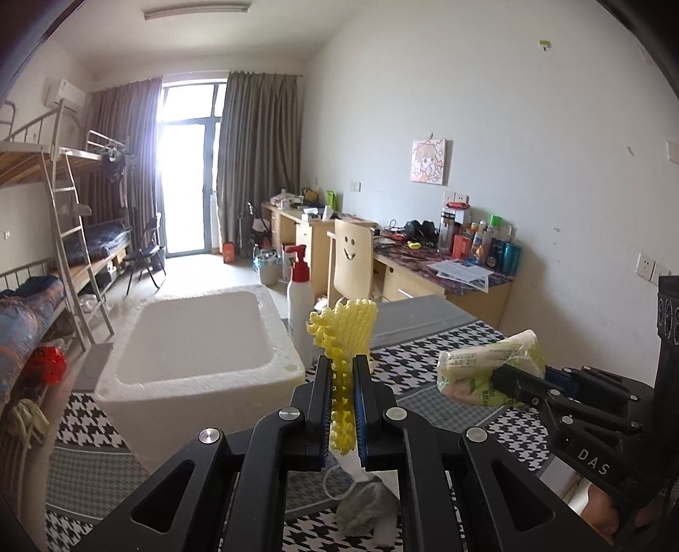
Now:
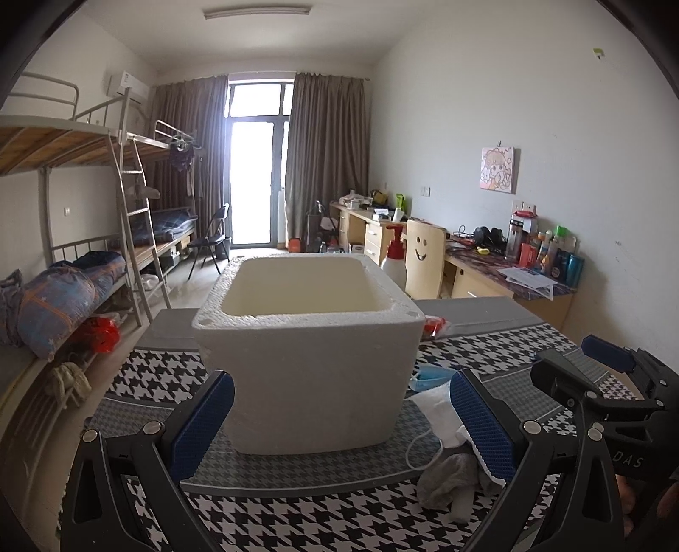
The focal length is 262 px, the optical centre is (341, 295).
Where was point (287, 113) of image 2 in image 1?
[219, 114]
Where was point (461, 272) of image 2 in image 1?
[390, 270]
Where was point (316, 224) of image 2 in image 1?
[248, 227]
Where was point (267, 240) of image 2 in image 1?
[202, 246]
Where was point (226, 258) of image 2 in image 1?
[161, 269]
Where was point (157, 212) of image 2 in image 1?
[92, 226]
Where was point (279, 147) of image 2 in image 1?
[210, 150]
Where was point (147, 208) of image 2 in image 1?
[80, 227]
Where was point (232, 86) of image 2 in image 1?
[166, 88]
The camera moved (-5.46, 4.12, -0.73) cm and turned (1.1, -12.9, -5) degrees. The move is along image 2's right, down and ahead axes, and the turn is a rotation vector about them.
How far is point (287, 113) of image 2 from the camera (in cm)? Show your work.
Match in image 1: (219, 114)
Lens distortion: too large to triangulate
Depth ~ 308.9 cm
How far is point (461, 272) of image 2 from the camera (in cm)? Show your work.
Match in image 1: (390, 270)
Lens distortion: too large to triangulate
Depth ~ 104.2 cm
